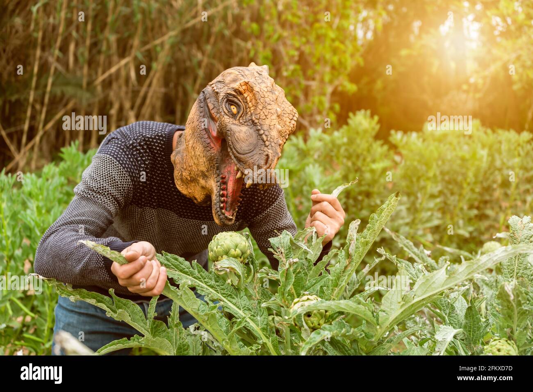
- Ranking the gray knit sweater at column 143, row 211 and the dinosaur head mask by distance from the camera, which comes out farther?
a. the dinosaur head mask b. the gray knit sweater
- b
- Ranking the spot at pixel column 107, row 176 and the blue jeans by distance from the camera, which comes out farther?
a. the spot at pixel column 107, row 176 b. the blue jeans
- b
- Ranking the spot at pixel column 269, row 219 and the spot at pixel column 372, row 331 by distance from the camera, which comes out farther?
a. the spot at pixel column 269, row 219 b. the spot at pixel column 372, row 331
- a
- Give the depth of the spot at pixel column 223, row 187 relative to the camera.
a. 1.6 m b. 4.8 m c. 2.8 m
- a
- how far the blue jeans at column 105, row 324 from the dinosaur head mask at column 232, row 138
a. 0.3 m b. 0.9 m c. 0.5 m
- b
